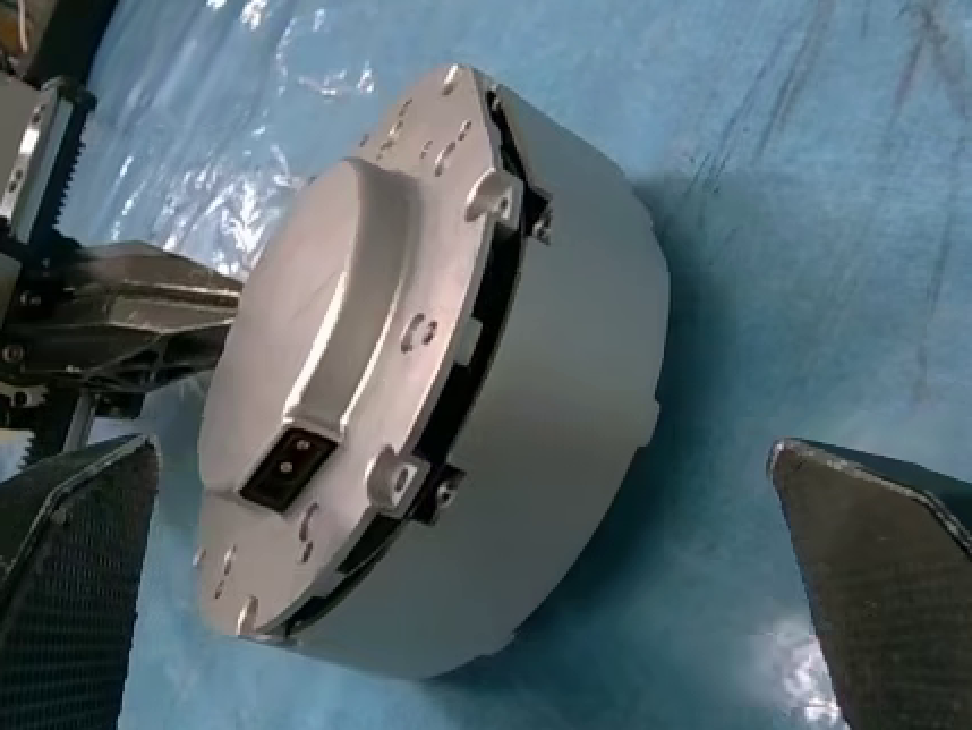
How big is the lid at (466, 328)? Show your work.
Physical size ≈ 8.3 cm
Edges: (282, 644), (578, 137)
Size in pixels = sqrt((578 - 282)^2 + (644 - 137)^2) = 587 px
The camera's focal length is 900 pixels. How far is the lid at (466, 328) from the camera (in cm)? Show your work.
Depth = focal length * physical size / size in pixels = 900 * 8.3 / 587 = 12.7 cm
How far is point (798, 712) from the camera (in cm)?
9.9
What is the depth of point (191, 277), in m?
0.202
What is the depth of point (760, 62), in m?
0.141
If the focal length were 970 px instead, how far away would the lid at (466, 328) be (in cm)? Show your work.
Depth = focal length * physical size / size in pixels = 970 * 8.3 / 587 = 13.7 cm
